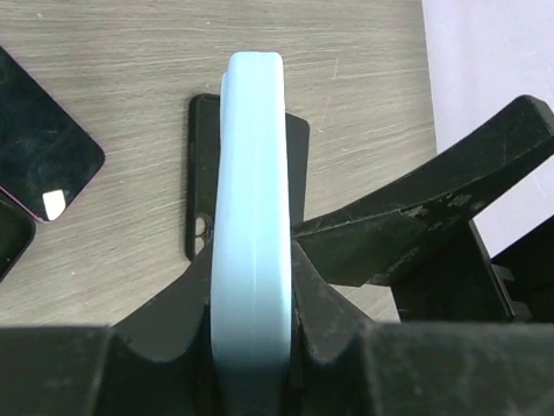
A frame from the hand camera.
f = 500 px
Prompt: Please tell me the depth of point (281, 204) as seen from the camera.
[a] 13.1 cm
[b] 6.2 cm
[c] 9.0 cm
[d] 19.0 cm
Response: c

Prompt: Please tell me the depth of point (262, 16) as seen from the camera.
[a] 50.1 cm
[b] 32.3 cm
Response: a

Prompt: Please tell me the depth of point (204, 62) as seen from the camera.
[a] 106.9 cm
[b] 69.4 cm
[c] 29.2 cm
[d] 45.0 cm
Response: d

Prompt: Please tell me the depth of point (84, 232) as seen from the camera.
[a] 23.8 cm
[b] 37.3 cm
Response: b

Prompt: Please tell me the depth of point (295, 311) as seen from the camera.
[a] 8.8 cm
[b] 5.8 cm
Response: a

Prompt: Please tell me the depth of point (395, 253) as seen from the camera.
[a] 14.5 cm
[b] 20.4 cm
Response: b

